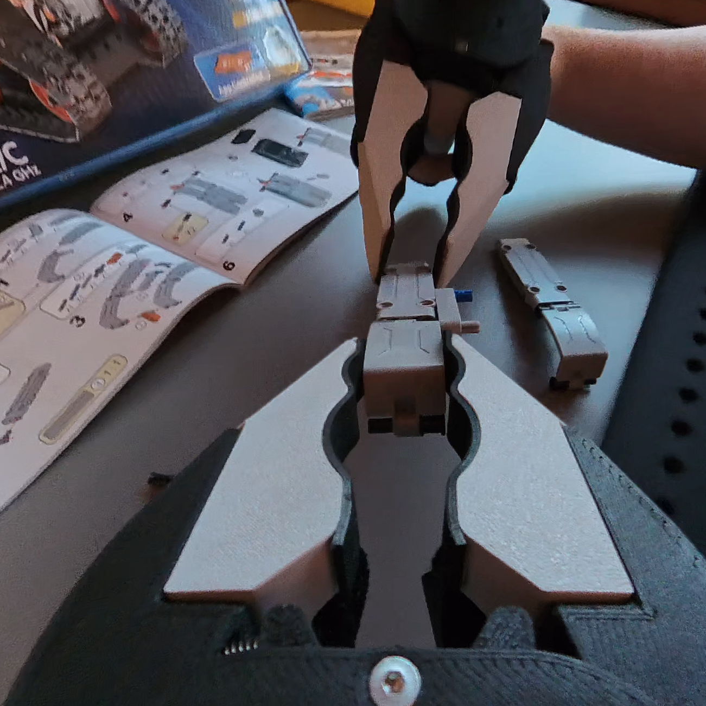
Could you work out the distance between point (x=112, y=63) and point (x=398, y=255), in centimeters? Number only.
20.2
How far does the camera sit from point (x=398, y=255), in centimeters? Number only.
28.5
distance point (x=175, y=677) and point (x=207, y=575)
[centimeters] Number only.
1.6
